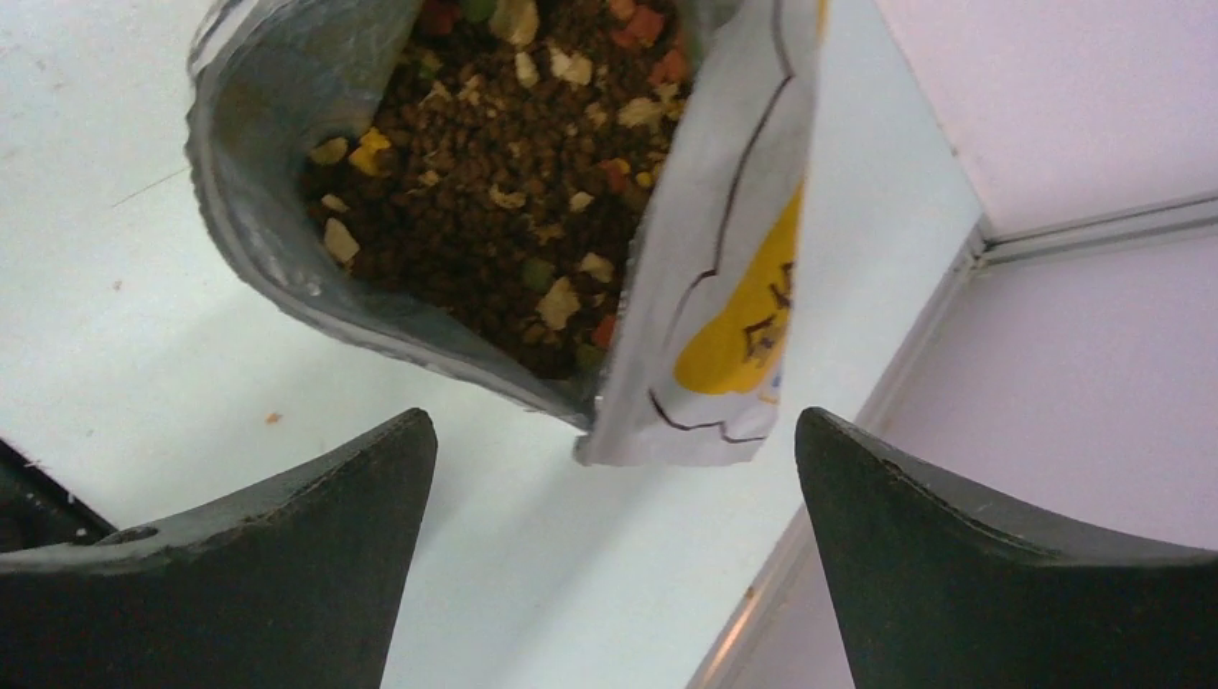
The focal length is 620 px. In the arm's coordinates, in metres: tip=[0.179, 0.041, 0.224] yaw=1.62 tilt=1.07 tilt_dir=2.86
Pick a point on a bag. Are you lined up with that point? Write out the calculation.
Bag: pixel (293, 58)
Where the gripper would land if lowered straight down: (414, 412)
Offset right in the image ≈ -0.071 m
Offset up in the image ≈ 0.092 m
Image right, in the arm's axes = (cos(yaw), sin(yaw)) = (cos(1.62), sin(1.62)) = (-0.049, 0.999)
Image up, in the arm's axes = (-sin(yaw), cos(yaw)) = (-0.999, -0.049)
Move = offset right · image right + offset up · image up = -0.071 · (-0.049, 0.999) + 0.092 · (-0.999, -0.049) = (-0.088, -0.075) m
Goal = tip + move = (0.179, 0.041) + (-0.088, -0.075) = (0.091, -0.034) m
Length of the move = √((-0.088)² + (-0.075)²) = 0.116 m
Lined up (within 0.02 m)? 0.116 ≥ 0.02, so no
